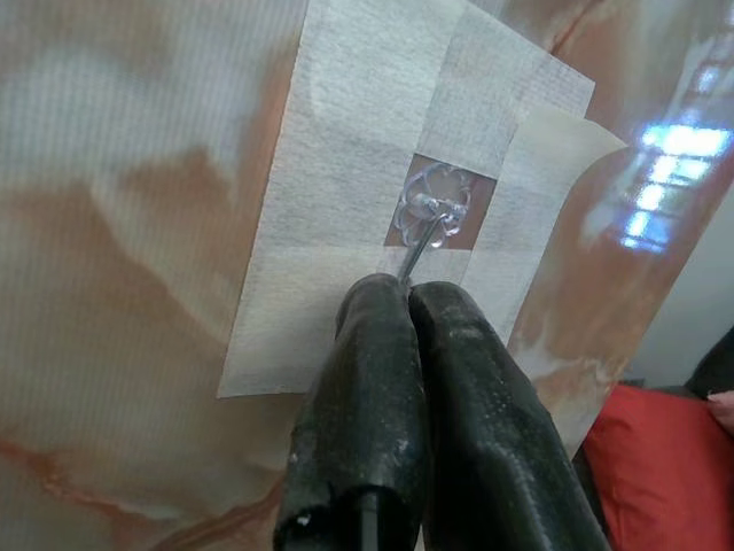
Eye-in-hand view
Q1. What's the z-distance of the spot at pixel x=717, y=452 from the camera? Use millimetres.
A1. 777

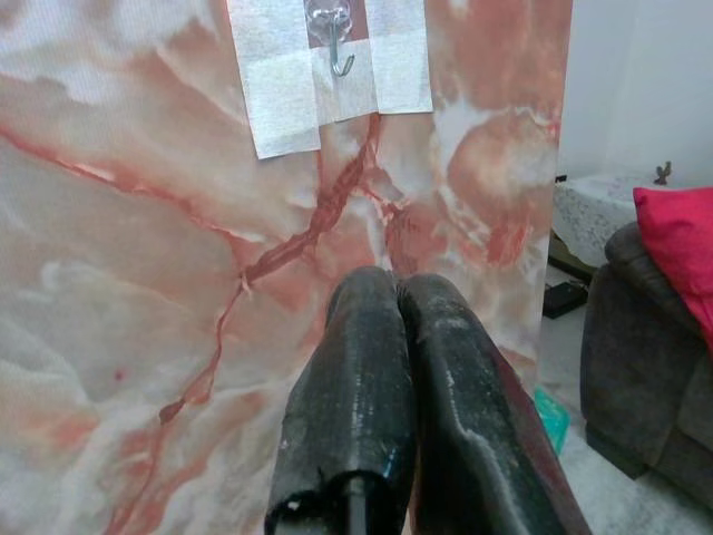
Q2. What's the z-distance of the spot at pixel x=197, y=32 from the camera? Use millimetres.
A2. 181

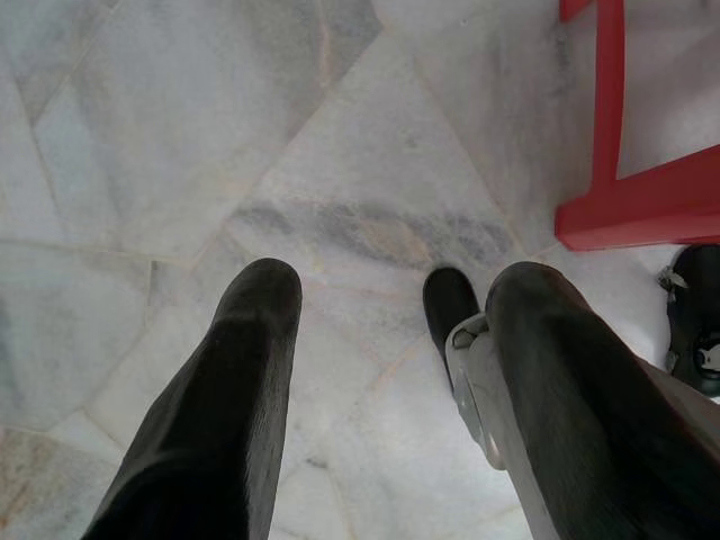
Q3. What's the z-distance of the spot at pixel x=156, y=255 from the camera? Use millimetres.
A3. 689

